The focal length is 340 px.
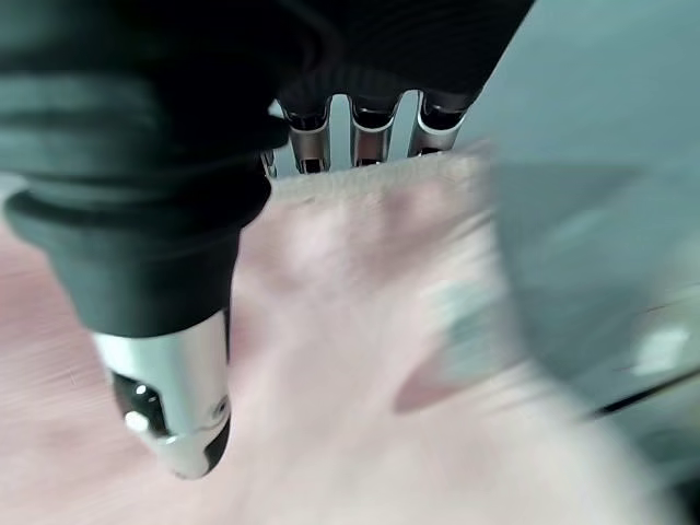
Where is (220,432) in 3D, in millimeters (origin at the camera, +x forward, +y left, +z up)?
(91, 30, -41)

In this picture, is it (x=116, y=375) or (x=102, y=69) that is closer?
(x=102, y=69)

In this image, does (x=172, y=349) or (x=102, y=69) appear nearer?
(x=102, y=69)

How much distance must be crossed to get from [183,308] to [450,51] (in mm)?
77

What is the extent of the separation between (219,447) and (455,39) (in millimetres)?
114

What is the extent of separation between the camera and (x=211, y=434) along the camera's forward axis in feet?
0.29

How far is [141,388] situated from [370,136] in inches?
4.75

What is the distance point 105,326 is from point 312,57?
0.200 feet

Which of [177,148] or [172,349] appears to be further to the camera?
[172,349]

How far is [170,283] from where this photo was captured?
6.1 cm

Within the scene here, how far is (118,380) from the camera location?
0.07 metres

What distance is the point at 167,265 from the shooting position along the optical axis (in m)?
0.06

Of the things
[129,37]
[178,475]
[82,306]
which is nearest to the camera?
[129,37]

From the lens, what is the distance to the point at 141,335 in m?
0.07

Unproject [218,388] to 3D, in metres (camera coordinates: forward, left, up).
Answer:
(0.084, 0.028, -0.027)

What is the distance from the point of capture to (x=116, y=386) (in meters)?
0.07

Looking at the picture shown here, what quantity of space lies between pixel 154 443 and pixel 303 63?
8.8 centimetres

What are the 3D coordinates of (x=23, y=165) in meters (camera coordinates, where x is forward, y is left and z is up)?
(0.047, 0.042, 0.015)

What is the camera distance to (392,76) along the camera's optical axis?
7.7 cm

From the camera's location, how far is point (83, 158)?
0.151ft

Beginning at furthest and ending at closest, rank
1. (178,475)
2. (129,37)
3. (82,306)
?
(178,475) > (82,306) > (129,37)

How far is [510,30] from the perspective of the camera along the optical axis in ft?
0.24

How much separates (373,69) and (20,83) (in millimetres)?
60
